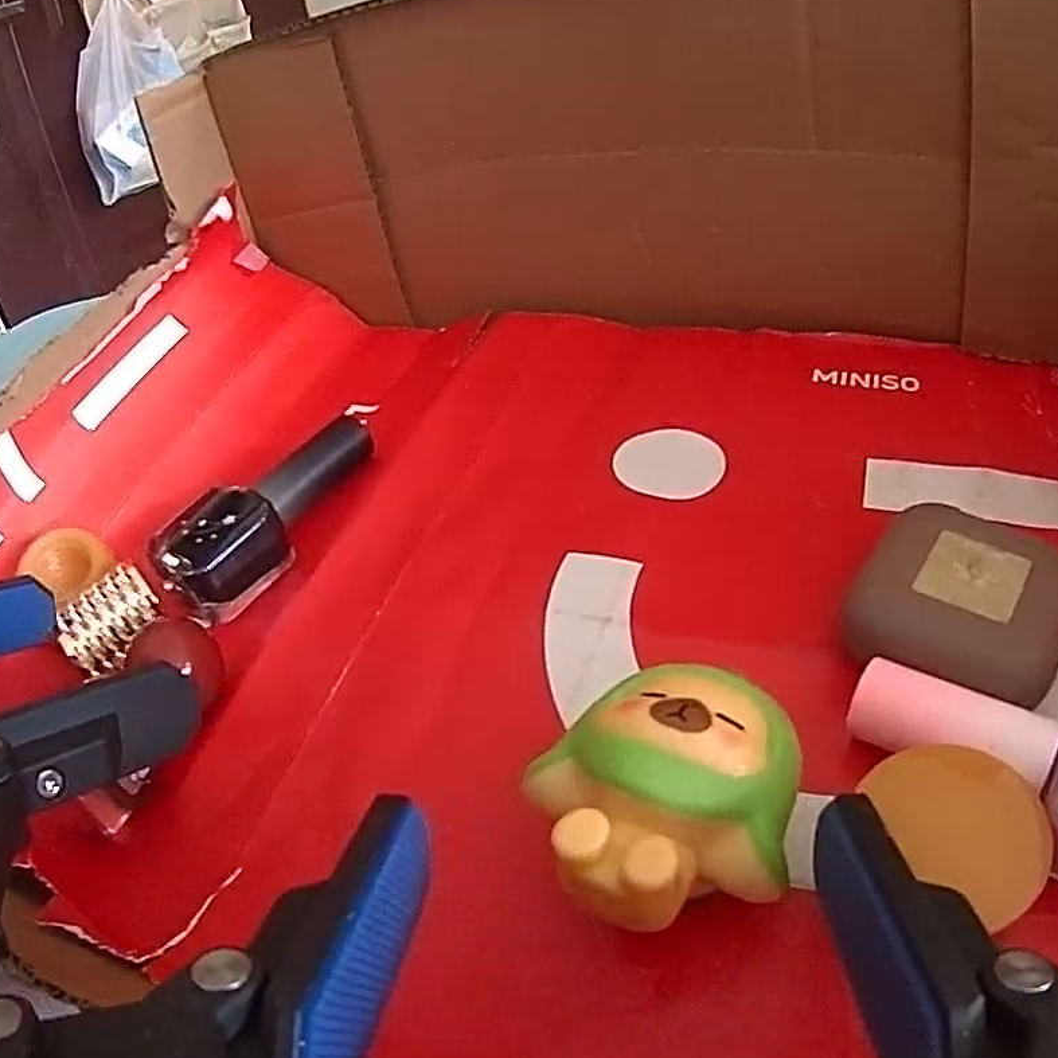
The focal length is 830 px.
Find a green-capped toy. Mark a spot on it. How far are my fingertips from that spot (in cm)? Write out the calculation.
Where the fingertips would meet: at (624, 829), depth ~ 12.9 cm
Green-capped toy: at (671, 787), depth ~ 12.2 cm
Ahead = object depth - fingertip depth = 12.2 - 12.9 = -0.7 cm
Right of the fingertips ~ 0.7 cm
Down from the fingertips ~ -0.9 cm
Straight-line distance = sqrt(ahead**2 + right**2 + down**2) = sqrt((-0.7)**2 + 0.7**2 + (-0.9)**2) = 1.3 cm
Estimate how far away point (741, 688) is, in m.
0.140
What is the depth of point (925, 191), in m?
0.221
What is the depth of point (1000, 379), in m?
0.243
